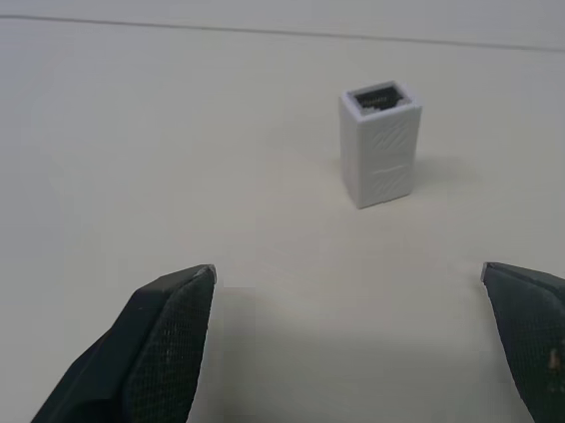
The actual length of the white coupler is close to 4 centimeters.
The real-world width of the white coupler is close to 2 centimeters.
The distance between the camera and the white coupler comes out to 11 centimeters.
